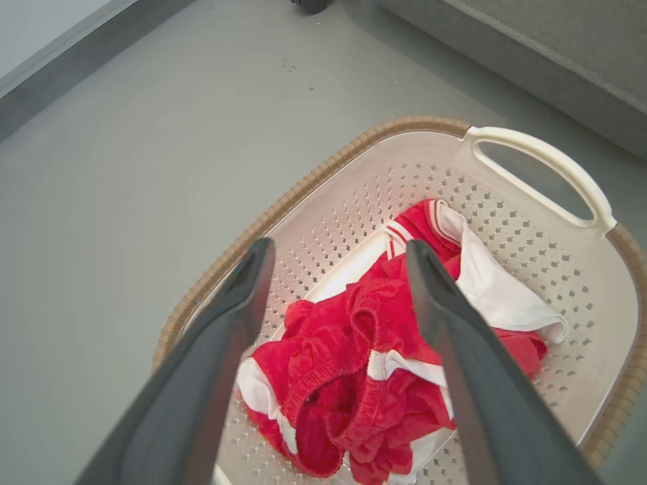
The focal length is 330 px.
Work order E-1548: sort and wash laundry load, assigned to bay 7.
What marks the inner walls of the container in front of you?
They are covered in rows of small holes.
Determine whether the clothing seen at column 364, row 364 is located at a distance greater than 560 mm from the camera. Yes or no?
no
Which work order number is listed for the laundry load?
The work order number is E-1548.
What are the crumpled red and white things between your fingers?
Clothes
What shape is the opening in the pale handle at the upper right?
It is an elongated oval.
